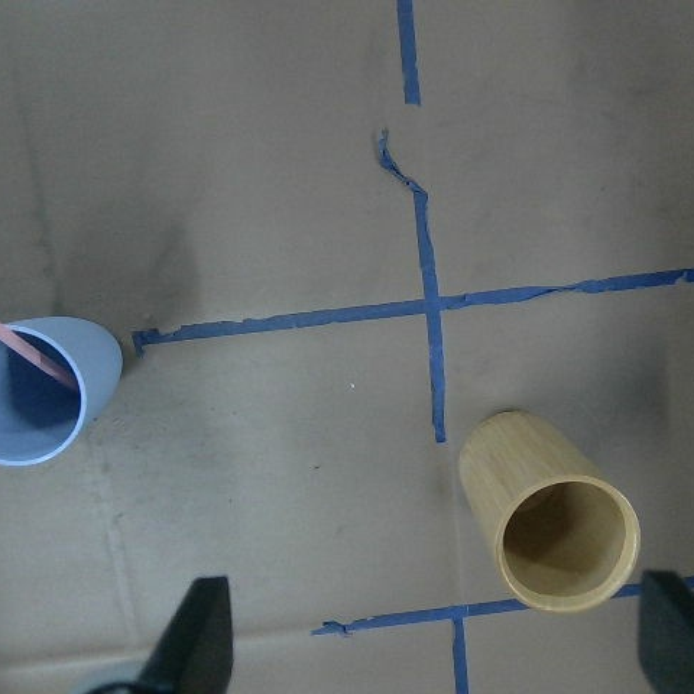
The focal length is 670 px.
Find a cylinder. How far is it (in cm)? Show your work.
Position in the image: (560, 528)
Endpoints: (468, 439), (614, 592)
Size in pixels = √((614 − 468)² + (592 − 439)²) = 211 px
Physical size ≈ 13.9 cm
Distance = focal length × physical size ÷ size in pixels = 670 × 13.9 ÷ 211 = 44.1 cm
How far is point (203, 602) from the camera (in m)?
0.130
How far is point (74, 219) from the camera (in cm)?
44.4
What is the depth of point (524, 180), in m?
0.452
